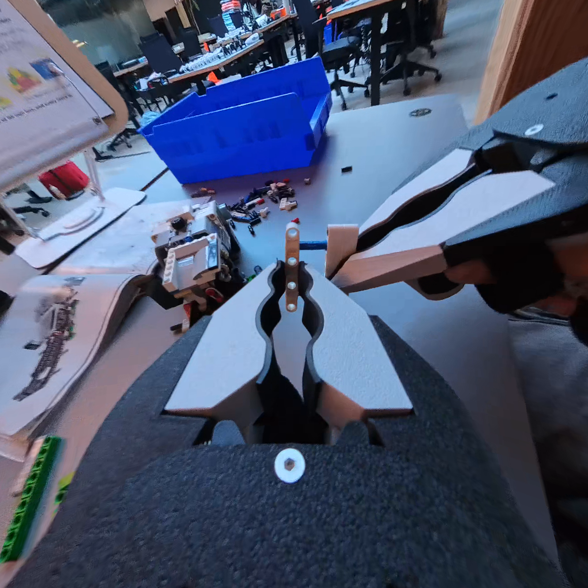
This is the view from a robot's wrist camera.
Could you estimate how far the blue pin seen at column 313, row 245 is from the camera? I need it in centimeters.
13.7cm.
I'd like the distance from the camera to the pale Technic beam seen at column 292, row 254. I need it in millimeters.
136mm.
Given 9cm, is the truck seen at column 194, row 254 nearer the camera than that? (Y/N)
N.
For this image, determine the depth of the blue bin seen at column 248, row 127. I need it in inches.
14.7in.
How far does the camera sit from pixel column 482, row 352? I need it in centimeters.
16.9cm.
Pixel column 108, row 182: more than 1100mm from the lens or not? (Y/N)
N.
